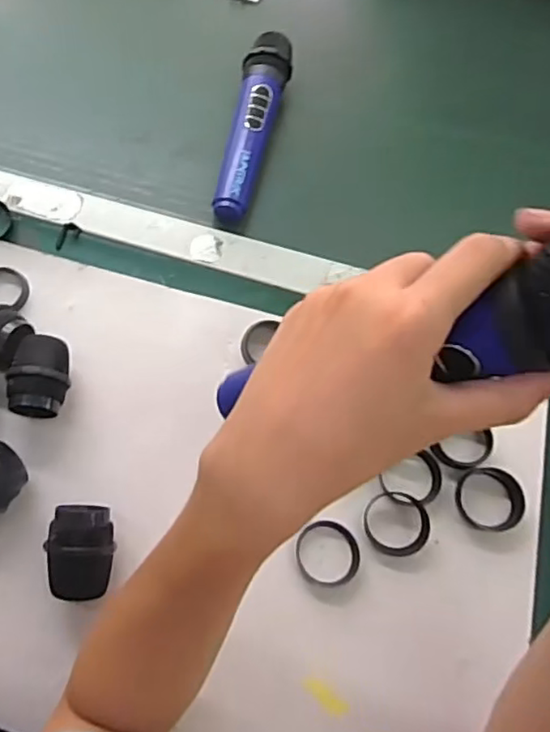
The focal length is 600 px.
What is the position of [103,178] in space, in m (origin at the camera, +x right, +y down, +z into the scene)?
(-0.166, -0.182, 0.542)

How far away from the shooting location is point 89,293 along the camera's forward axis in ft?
1.64

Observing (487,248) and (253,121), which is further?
(253,121)

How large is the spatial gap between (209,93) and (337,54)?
0.15 metres

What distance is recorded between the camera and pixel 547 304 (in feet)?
0.77

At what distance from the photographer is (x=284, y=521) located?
9.43 inches

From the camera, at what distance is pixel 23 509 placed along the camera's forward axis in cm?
43.8

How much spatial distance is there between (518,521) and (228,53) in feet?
1.66

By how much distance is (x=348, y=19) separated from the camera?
640 millimetres

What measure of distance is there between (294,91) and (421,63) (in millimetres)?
141

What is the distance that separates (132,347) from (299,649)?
25.1 cm

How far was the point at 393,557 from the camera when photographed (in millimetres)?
466

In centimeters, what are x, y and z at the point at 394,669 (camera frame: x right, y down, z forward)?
(7.5, 20.2, 45.0)

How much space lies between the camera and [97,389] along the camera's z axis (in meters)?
0.47

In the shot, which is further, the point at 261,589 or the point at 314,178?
the point at 314,178

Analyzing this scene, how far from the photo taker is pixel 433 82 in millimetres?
649

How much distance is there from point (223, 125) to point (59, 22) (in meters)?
0.33

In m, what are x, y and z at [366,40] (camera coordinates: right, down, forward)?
(0.095, -0.351, 0.639)

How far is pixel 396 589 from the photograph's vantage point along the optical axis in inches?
18.19

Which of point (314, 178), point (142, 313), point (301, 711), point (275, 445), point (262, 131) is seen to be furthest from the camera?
point (314, 178)

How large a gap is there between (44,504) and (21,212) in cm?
26.4

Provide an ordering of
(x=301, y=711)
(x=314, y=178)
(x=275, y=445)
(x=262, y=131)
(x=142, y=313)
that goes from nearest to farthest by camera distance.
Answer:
(x=275, y=445), (x=301, y=711), (x=142, y=313), (x=262, y=131), (x=314, y=178)
